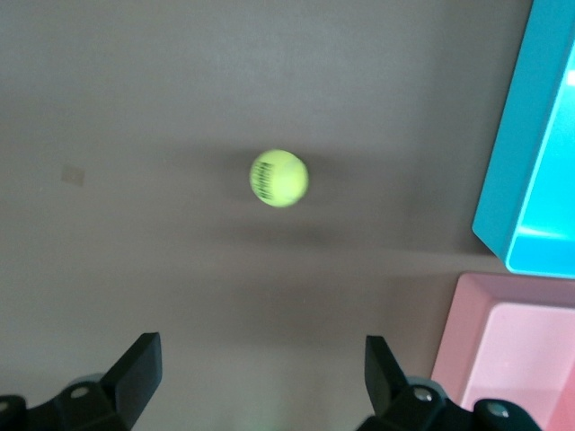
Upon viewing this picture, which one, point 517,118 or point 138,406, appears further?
point 517,118

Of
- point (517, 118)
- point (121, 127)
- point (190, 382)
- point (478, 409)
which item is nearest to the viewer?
point (478, 409)

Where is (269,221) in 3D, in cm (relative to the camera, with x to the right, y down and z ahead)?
(-2.8, 0.6, 47.9)

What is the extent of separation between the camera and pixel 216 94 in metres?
0.428

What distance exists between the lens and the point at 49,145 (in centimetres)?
44.7

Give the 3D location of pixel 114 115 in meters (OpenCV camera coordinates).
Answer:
(-0.221, -0.128, 0.435)

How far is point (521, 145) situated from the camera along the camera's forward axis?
38.4 centimetres

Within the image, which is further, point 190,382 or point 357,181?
point 190,382

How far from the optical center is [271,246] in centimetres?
49.0

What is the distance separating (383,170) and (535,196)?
0.214 metres

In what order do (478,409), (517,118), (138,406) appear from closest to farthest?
(478,409) → (138,406) → (517,118)

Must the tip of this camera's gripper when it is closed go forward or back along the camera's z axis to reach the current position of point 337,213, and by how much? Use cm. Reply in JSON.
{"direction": "forward", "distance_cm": 31.2}

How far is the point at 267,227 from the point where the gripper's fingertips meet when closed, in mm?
322

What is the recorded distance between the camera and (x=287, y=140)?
0.445 metres

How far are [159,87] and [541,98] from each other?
42.9cm

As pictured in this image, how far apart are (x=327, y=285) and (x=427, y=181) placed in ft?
0.656

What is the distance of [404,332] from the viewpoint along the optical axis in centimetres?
53.4

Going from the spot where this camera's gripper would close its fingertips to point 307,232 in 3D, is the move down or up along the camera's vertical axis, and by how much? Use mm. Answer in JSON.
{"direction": "up", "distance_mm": 39}

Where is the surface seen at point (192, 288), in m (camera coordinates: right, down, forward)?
(-0.143, 0.105, 0.510)

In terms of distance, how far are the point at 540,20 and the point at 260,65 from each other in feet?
1.031

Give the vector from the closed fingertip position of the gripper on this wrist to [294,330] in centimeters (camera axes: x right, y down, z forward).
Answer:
(1.8, 11.5, 36.9)

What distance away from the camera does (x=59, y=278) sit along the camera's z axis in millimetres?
505

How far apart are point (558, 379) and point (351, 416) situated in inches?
13.44

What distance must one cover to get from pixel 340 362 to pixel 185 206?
1.118 ft

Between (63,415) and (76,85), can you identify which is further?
(76,85)

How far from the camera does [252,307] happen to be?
0.520m

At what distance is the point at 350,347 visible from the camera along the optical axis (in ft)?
1.779
